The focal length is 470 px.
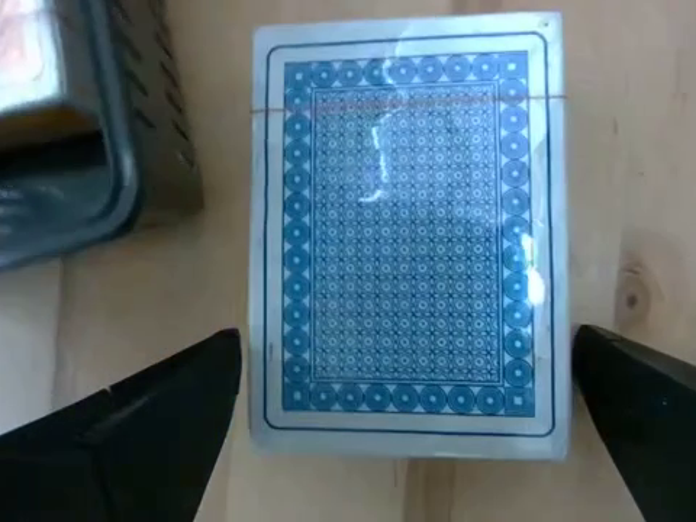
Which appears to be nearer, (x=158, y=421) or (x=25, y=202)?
(x=158, y=421)

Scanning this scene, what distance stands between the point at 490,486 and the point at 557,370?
3.7 centimetres

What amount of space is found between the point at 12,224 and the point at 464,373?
0.115 m

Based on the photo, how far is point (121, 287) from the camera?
118 millimetres

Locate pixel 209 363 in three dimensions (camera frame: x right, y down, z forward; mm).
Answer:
(-26, 19, 90)

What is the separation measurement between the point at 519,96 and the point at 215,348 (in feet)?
0.251

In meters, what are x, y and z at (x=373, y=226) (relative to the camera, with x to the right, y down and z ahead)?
(0.005, -0.006, 0.090)

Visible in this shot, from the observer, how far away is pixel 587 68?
103mm

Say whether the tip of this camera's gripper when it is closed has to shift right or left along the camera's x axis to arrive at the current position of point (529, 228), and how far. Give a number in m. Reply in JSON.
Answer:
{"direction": "right", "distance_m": 0.018}

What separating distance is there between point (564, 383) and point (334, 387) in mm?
42

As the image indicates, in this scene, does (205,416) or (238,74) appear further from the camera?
(238,74)

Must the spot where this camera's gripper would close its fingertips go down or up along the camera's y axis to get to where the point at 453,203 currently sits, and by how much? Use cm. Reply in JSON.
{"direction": "up", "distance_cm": 3.1}

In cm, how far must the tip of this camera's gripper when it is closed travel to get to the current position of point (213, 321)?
4.8

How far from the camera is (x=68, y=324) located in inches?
4.70

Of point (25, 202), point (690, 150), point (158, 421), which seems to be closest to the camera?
point (158, 421)

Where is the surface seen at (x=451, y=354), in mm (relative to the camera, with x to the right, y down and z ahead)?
(19, 17, 87)

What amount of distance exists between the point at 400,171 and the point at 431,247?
16mm

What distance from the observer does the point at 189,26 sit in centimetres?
11.7

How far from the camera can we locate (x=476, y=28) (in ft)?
0.291

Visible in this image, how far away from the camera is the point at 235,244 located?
0.114 metres

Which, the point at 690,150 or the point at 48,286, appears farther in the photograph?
the point at 48,286

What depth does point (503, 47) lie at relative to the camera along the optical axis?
0.287ft

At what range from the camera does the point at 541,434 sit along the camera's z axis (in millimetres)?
84

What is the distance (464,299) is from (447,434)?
25 mm

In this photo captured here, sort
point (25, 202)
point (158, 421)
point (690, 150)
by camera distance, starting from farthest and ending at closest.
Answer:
point (25, 202), point (690, 150), point (158, 421)

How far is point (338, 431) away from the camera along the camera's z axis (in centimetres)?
8.9

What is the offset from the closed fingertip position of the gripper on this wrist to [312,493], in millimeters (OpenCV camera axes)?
(-23, 34, 0)
